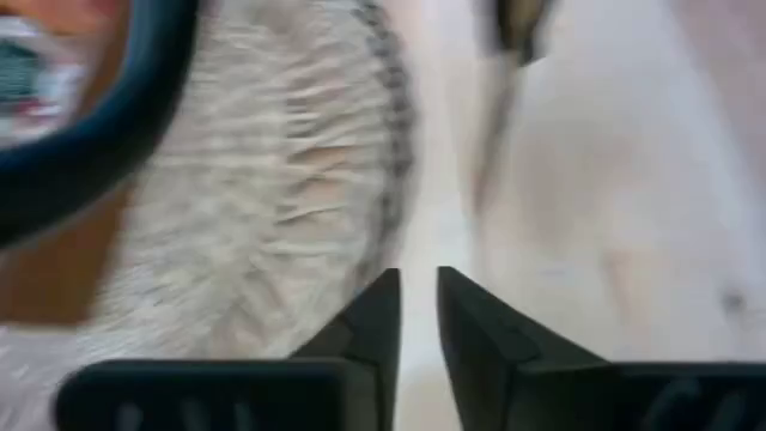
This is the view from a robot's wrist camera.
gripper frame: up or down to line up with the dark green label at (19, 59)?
It's up.
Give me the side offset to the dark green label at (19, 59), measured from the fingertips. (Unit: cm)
Should be 21.0 centimetres left.
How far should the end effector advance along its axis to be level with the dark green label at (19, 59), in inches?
5.1 inches.
